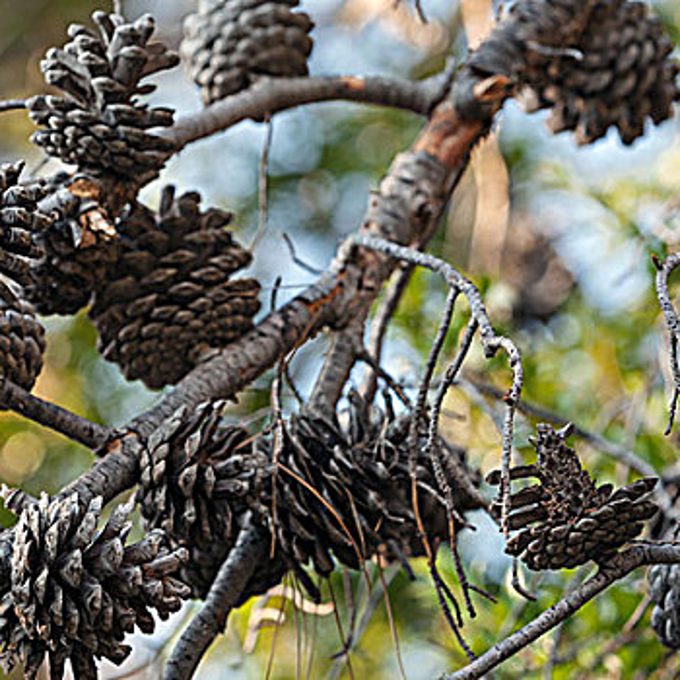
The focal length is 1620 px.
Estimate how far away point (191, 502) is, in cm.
54.8
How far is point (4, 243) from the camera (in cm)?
53.2
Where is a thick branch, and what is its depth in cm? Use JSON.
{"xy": [304, 96], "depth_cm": 69.5}
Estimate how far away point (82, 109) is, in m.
0.58
